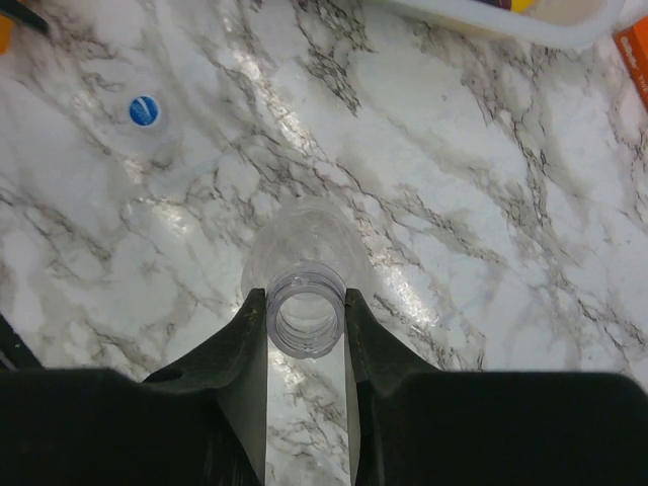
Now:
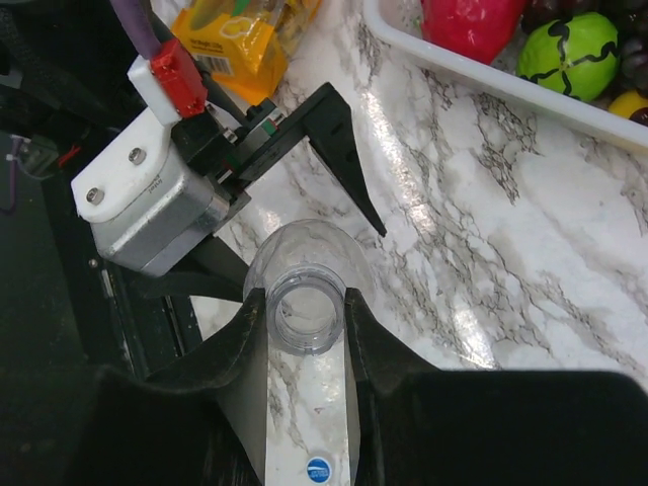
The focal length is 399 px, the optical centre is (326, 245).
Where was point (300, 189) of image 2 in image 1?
[101, 147]
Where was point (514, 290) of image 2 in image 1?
[375, 211]
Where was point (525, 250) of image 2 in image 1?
[378, 165]
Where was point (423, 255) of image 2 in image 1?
[271, 196]
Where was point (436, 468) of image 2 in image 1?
on the gripper
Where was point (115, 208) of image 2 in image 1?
out of view
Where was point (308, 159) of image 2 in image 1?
[100, 105]
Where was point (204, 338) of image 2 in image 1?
[37, 356]
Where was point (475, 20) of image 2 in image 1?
out of view
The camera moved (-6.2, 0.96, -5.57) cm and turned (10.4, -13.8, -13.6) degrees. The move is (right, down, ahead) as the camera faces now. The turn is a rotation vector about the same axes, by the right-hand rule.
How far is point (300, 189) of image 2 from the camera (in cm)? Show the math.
Same point in image 1: (101, 147)
Lens distortion: small
Without the rotation = (101, 147) rotated by (-10.4, 13.8, 13.6) degrees = (236, 193)
Disparity in x = 236 − 300 = -64 px
Pixels from centre = 236 − 326 = -90 px
Depth = (focal length × move right − pixels from centre × move ahead) ÷ disparity = (399 × (-6.2) − (-90) × (-5.57)) ÷ (-64) = (-2473.8 − 501.3) ÷ (-64) = -2975.1 ÷ (-64) = 46.5 cm
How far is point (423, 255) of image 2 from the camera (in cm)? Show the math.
Same point in image 1: (271, 196)
Lens distortion: small
Without the rotation = (271, 196) rotated by (-10.4, 13.8, 13.6) degrees = (371, 268)
Disparity in x = 371 − 423 = -52 px
Pixels from centre = 371 − 326 = 45 px
Depth = (focal length × move right − pixels from centre × move ahead) ÷ disparity = (399 × (-6.2) − 45 × (-5.57)) ÷ (-52) = (-2473.8 − (-250.65)) ÷ (-52) = -2223.15 ÷ (-52) = 42.8 cm
